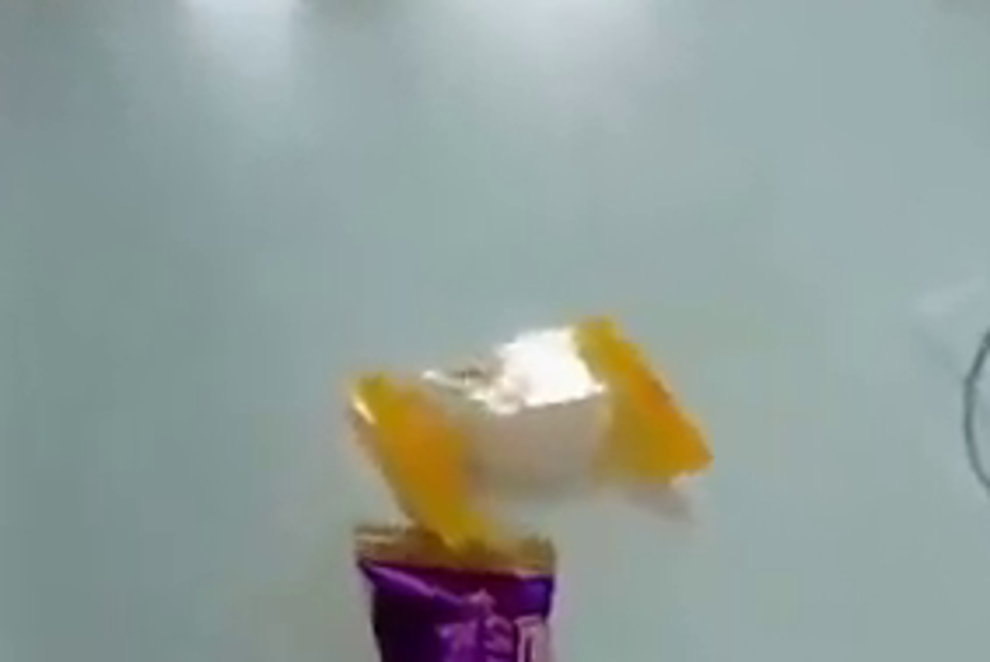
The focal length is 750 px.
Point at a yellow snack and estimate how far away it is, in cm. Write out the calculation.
Pixel: (561, 415)
Edge pixels: (382, 475), (661, 382)
Size in the image = sqrt((661 - 382)**2 + (475 - 382)**2) = 294 px
True size ~ 6.7 cm
Depth = focal length * true size / size in the image = 750 * 6.7 / 294 = 17.1 cm
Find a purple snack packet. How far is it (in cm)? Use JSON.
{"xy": [460, 618], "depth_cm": 13.7}
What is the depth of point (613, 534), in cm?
16.9
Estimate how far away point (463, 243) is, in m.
0.220
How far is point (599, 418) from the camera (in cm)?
16.0
